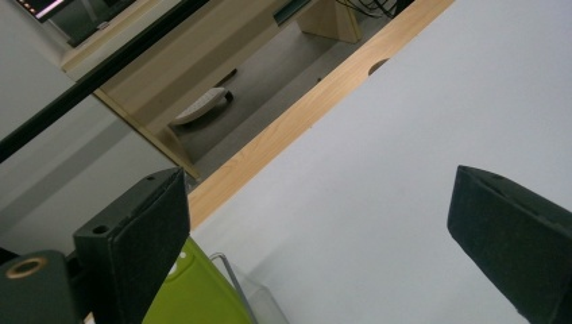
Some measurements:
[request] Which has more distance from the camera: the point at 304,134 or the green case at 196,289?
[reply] point at 304,134
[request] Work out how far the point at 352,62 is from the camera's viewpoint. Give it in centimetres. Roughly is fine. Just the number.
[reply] 47
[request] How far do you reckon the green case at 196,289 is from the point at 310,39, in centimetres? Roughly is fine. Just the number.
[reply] 188
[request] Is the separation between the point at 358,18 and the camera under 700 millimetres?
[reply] nope
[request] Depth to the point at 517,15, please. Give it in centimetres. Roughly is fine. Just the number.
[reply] 34
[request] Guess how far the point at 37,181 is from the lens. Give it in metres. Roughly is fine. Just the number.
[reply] 1.14
